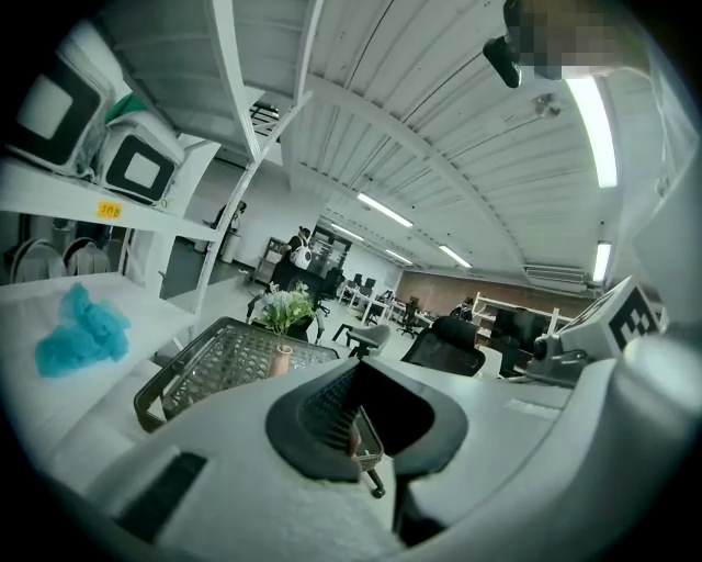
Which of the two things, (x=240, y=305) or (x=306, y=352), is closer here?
(x=306, y=352)

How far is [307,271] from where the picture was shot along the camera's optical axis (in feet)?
4.92

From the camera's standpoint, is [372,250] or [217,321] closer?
[217,321]

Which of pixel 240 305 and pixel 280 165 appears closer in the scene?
pixel 240 305

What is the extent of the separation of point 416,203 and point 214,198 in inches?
177.41

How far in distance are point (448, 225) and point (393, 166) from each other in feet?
5.83

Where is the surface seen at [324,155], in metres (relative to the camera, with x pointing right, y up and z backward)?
(-0.531, 2.176, -2.506)

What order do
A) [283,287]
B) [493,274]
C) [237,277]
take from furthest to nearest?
[493,274]
[237,277]
[283,287]

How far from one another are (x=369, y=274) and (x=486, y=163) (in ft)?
12.06

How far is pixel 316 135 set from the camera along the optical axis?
80.60 inches

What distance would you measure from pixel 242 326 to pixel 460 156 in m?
2.60

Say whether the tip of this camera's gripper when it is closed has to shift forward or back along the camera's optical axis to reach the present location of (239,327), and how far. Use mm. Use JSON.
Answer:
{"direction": "forward", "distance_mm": 555}

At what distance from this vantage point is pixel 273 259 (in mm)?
3938

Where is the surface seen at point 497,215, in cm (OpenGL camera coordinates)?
(233.1, 102.3, -210.4)

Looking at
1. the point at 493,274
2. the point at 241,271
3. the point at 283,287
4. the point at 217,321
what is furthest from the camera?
the point at 493,274

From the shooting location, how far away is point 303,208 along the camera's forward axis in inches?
162.66

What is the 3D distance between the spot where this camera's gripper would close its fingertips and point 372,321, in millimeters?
4231

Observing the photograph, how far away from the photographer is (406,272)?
5.59m

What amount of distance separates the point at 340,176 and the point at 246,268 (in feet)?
10.01

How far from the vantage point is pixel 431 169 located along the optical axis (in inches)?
76.72

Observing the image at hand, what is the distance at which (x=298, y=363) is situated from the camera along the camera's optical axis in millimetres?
628

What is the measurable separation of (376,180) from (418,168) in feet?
2.91

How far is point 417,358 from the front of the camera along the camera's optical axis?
1.03 meters

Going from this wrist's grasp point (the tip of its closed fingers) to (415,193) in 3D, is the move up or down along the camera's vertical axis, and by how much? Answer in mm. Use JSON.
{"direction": "up", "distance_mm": 1558}

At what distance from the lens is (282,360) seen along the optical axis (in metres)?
0.44

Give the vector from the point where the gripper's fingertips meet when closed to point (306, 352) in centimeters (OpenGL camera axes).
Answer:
(-23.7, -30.5, -63.0)

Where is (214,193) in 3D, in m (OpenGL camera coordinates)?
(-3.287, 1.996, -2.956)
